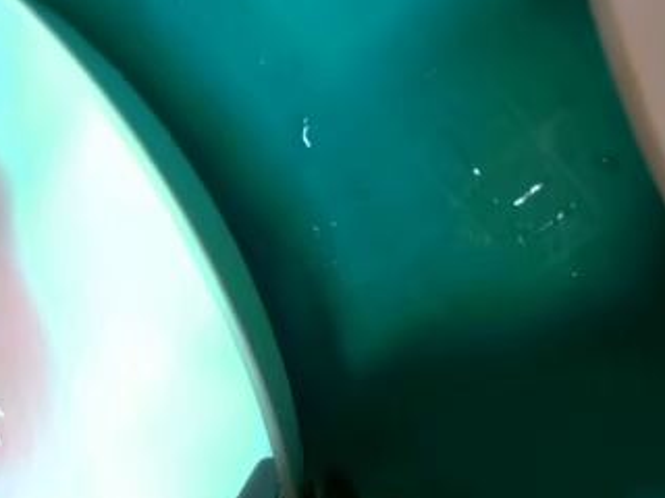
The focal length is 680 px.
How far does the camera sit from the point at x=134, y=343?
0.106 meters
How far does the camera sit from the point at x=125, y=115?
0.096 meters
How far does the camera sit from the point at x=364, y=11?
0.086 meters
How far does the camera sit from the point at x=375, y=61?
0.087 meters
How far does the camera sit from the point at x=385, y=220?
0.091 meters
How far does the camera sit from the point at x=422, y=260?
0.090 meters
